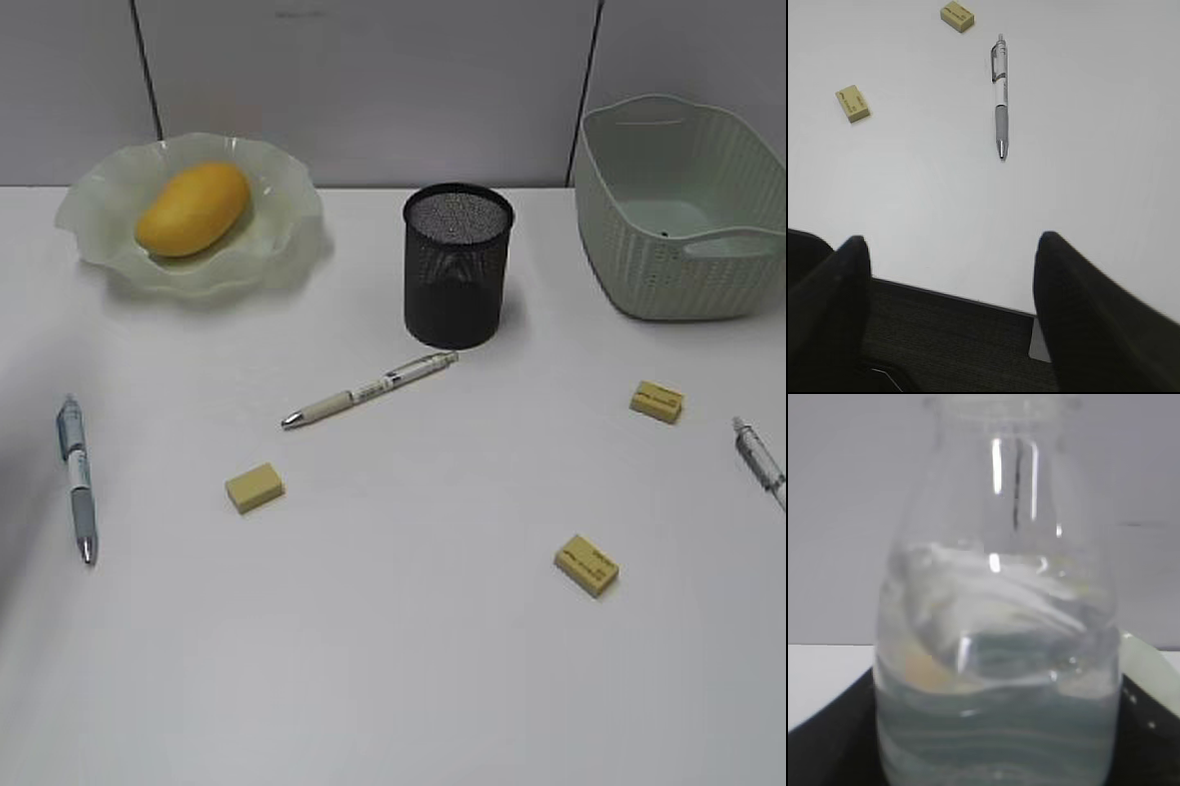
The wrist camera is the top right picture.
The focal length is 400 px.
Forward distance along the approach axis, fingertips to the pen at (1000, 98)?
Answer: 29cm.
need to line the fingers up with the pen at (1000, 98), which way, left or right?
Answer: The answer is right.
